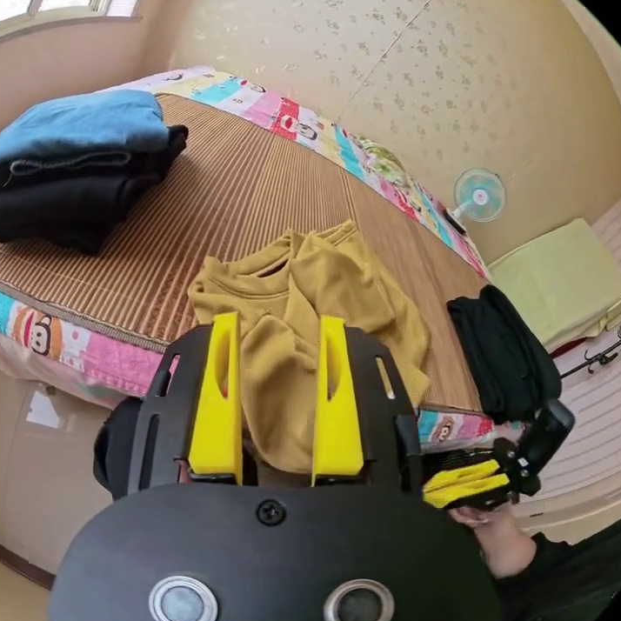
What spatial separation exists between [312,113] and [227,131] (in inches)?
40.98

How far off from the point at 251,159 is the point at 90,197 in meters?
0.54

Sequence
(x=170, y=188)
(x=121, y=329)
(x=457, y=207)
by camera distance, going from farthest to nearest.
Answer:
(x=457, y=207)
(x=170, y=188)
(x=121, y=329)

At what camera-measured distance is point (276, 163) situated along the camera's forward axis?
0.70 meters

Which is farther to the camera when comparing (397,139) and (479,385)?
(397,139)

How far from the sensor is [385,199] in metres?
1.08

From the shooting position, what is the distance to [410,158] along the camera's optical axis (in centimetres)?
162.3

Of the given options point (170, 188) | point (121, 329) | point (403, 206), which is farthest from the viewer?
point (403, 206)

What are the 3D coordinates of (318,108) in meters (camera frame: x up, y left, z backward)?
(1.412, -0.097, -1.393)

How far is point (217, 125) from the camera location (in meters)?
0.68

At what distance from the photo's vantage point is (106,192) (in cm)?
22.3

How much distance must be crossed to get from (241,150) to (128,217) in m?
0.47

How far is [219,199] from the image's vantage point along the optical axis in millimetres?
477

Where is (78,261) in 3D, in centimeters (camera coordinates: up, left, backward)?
(7.8, 33.4, -25.2)

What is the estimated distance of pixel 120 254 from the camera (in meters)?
0.30

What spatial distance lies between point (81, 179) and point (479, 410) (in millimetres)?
1038

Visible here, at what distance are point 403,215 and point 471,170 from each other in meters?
1.01

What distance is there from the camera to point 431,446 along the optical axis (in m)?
0.51

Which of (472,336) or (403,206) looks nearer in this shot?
(472,336)

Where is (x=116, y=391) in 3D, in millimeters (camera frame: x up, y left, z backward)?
(-106, 253, -246)

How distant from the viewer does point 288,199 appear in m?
0.61

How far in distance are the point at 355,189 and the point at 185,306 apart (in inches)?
33.43

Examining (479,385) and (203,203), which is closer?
(203,203)
